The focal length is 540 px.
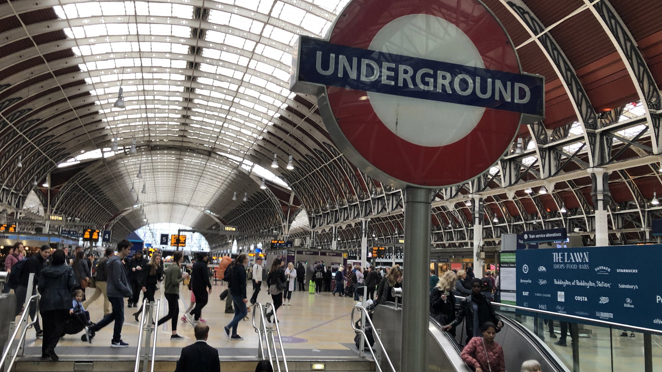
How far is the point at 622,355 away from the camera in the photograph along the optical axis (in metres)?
5.99

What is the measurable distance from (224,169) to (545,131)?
4183 cm

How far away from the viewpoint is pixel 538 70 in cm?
2055

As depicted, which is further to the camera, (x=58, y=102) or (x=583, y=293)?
(x=58, y=102)

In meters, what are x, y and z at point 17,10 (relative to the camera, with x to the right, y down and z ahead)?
(-12.47, -7.00, 21.38)

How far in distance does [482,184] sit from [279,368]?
1988 cm

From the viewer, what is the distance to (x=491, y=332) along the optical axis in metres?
6.88

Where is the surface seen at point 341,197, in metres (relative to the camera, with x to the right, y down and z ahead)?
(0.85, 1.01, 45.38)

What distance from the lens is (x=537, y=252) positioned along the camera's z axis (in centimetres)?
1112

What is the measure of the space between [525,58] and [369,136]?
2008cm

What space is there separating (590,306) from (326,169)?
34.5 metres

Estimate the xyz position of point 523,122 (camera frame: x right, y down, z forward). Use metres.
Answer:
(0.74, -0.24, 2.06)

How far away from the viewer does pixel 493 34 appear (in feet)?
6.82

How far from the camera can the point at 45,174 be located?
43.4m

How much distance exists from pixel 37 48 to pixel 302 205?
3211 cm

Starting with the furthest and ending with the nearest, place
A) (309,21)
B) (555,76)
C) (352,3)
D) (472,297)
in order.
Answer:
(309,21)
(555,76)
(472,297)
(352,3)

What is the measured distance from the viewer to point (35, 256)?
32.5 feet

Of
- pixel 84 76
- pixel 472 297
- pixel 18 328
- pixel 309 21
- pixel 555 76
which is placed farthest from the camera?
pixel 84 76

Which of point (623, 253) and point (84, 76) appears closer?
point (623, 253)

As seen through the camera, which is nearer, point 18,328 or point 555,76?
point 18,328

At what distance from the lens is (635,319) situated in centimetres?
830

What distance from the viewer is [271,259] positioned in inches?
1534

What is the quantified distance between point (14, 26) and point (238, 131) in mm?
22042
